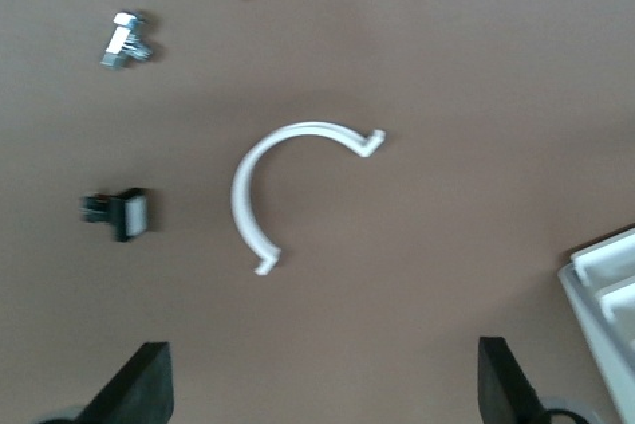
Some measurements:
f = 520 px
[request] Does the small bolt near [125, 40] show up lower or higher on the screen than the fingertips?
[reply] Higher
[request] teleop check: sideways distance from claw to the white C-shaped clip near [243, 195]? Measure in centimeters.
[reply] 11.1 to the left
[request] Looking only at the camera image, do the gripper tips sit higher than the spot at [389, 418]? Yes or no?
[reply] Yes
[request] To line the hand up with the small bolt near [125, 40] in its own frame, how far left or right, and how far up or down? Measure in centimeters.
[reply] 21.6 to the left; 14.0 up
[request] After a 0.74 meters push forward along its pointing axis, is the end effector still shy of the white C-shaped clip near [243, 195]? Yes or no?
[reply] No
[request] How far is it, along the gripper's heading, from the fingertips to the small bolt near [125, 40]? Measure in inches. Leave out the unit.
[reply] 13.6
